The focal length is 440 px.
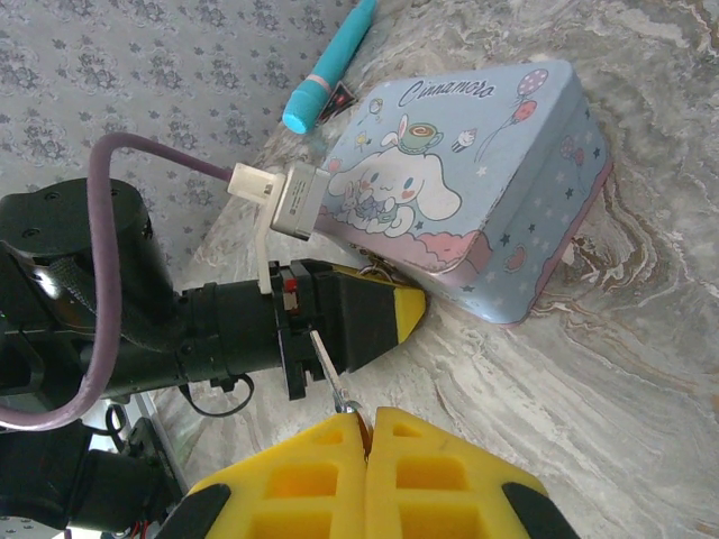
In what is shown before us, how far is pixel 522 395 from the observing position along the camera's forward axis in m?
0.230

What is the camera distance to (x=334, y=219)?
0.294 meters

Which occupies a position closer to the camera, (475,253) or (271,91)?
(475,253)

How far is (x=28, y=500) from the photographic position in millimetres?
315

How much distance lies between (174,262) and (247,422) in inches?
15.62

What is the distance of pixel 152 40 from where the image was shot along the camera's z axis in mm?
605

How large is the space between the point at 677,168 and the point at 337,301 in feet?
0.651

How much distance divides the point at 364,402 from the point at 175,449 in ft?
0.788

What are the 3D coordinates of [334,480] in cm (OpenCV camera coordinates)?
(-0.4, 3.4, 7.0)

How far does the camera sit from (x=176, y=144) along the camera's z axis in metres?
0.652

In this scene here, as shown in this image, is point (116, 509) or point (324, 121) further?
point (324, 121)

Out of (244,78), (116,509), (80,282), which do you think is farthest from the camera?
(244,78)

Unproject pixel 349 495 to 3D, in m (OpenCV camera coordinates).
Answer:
(-0.002, 0.032, 0.061)

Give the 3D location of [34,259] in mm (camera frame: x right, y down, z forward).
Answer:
(-131, -4, 174)

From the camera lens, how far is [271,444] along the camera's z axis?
341 millimetres

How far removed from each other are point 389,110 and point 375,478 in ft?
0.944

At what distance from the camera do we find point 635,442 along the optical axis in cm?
18.8

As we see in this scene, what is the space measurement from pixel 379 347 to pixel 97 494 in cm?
28.7

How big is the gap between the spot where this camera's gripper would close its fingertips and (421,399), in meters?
0.186

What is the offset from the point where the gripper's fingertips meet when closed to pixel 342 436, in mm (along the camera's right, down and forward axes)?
(-5, -5, -13)

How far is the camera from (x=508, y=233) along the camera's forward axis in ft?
0.688

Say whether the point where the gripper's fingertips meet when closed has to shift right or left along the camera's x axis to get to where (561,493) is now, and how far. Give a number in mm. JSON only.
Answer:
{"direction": "right", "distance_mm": 89}

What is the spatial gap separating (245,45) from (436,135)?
0.547 meters

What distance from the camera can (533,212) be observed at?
0.712 ft

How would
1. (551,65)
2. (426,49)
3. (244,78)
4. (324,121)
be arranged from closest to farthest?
(551,65)
(426,49)
(324,121)
(244,78)

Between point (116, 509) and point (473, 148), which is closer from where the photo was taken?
point (473, 148)

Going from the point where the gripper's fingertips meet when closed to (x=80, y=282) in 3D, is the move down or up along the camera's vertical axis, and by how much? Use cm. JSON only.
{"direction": "up", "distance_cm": 3.0}
